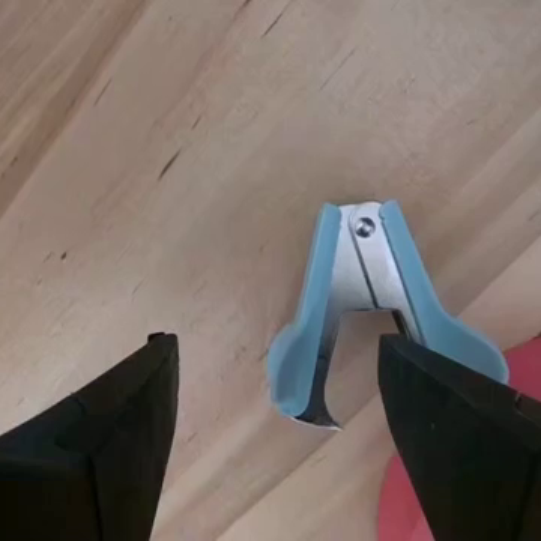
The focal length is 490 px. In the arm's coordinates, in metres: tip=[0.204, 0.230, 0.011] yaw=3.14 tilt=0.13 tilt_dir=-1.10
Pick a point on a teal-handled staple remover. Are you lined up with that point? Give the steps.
Teal-handled staple remover: pixel (365, 275)
Going straight down, the gripper lands at: (283, 360)
Offset right in the picture ≈ 0.018 m
Offset up in the picture ≈ 0.018 m
Picture right, in the arm's axes = (cos(yaw), sin(yaw)) = (cos(3.14), sin(3.14)) = (-1.000, 0.002)
Picture up, in the arm's axes = (-sin(yaw), cos(yaw)) = (-0.002, -1.000)
Move = offset right · picture right + offset up · picture up = 0.018 · (-1.000, 0.002) + 0.018 · (-0.002, -1.000) = (-0.018, -0.018) m
Goal = tip + move = (0.204, 0.230) + (-0.018, -0.018) = (0.186, 0.212) m
Distance to move = √((-0.018)² + (-0.018)²) = 0.025 m
Lined up (within 0.02 m)? 0.025 ≥ 0.02, so no
